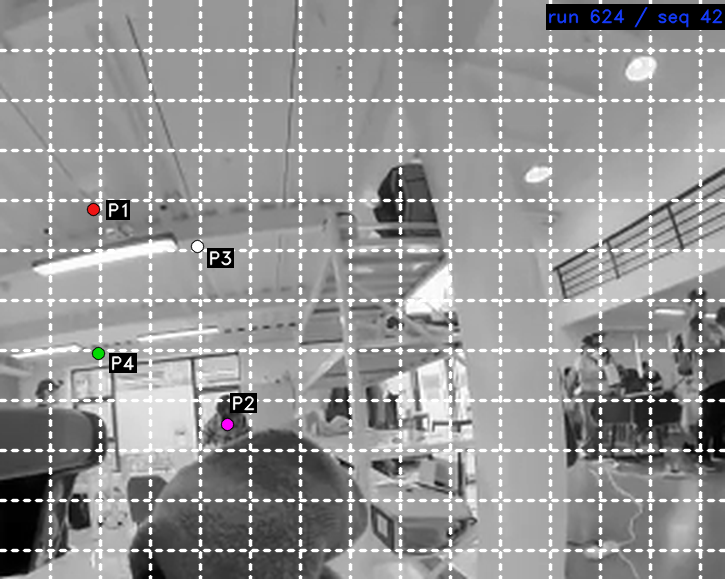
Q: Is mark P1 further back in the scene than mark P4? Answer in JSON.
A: {"result": false}
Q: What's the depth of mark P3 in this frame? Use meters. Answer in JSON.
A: {"result_m": 3.22}
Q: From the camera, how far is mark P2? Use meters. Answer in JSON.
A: {"result_m": 2.73}
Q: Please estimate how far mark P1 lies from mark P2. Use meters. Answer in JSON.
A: {"result_m": 2.07}
